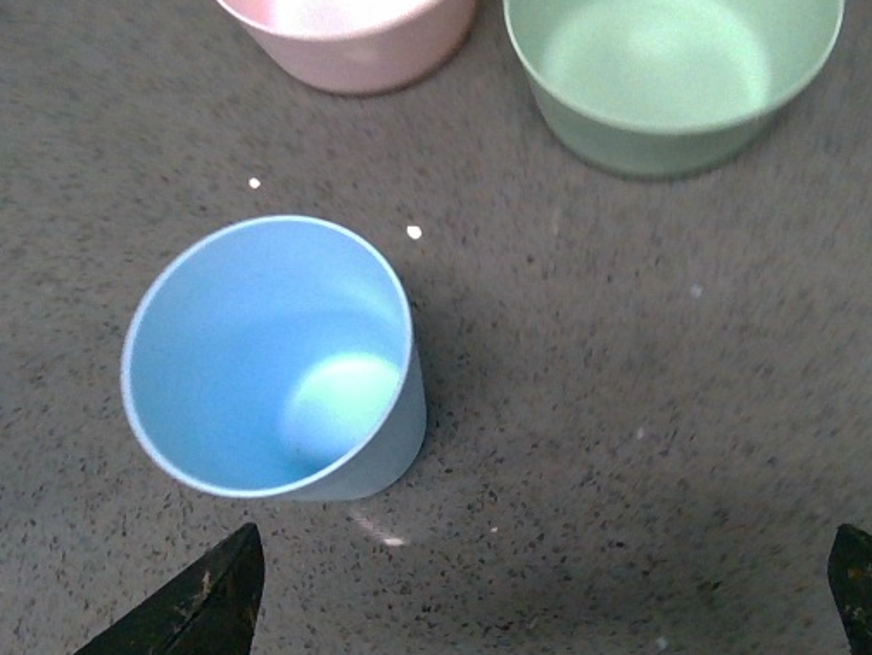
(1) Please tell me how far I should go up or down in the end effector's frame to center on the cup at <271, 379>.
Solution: down 0.048 m
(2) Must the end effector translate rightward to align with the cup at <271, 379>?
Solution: nope
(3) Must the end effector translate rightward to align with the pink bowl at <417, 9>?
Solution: nope
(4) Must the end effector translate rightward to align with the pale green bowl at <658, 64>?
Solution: yep
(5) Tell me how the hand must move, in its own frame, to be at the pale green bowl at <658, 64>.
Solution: right 0.067 m, up 0.044 m, forward 0.241 m
